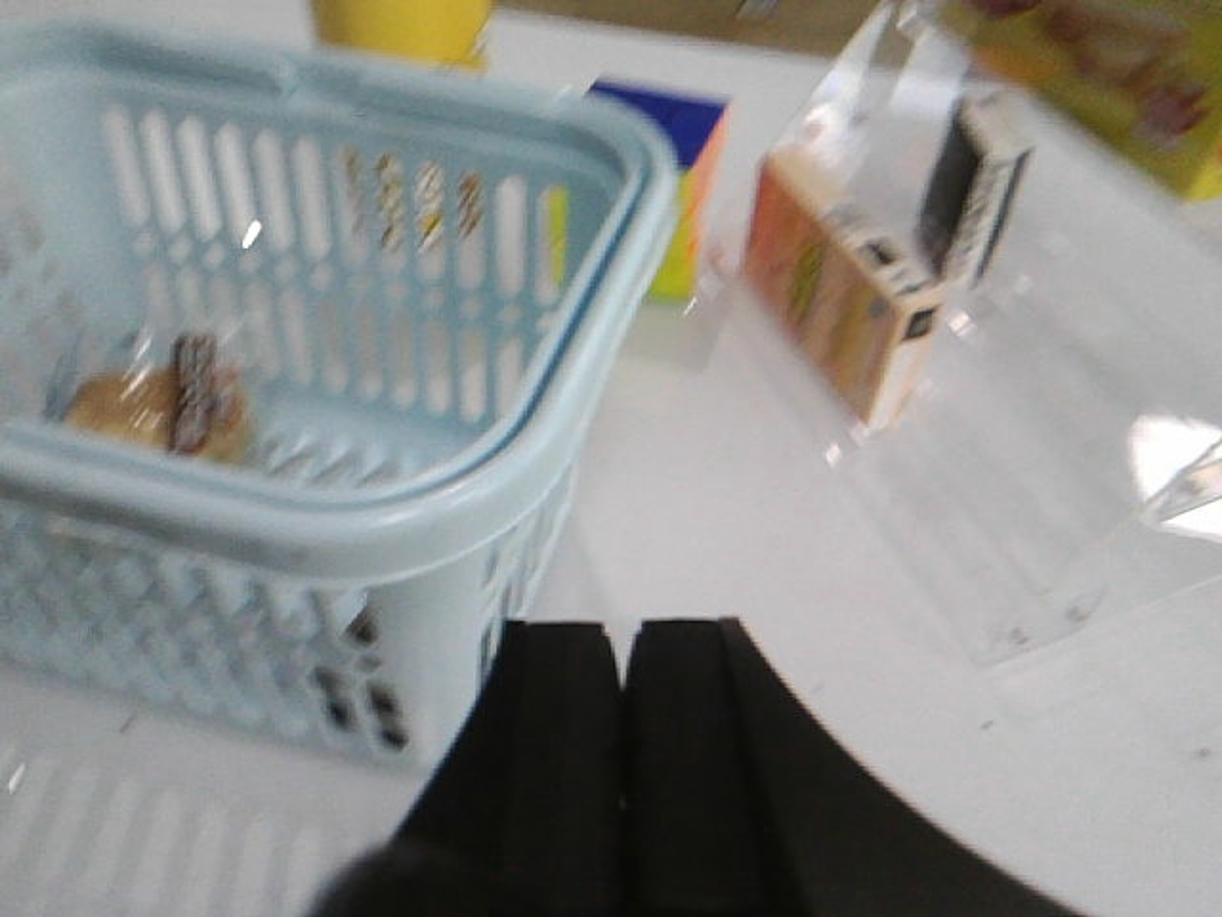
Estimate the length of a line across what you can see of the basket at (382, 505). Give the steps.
True span ≈ 27.4 cm
Edge pixels: (227, 723), (350, 54)
Apparent span = sqrt((350 - 227)^2 + (723 - 54)^2) = 680 px
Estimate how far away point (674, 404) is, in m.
0.531
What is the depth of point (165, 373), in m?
0.446
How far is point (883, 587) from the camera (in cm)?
44.3
